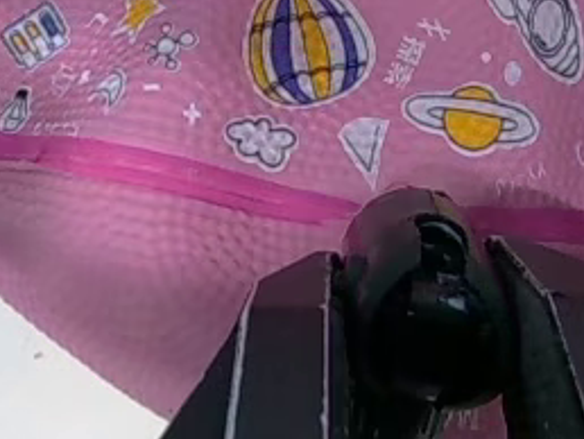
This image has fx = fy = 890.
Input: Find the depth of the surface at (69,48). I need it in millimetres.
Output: 131 millimetres
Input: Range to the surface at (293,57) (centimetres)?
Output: 12.5 centimetres
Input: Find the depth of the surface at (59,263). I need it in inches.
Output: 5.3 inches
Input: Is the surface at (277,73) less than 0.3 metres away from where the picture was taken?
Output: Yes
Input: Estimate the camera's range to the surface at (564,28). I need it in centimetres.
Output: 11.0 centimetres
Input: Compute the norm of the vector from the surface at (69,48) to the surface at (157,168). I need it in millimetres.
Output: 22 millimetres
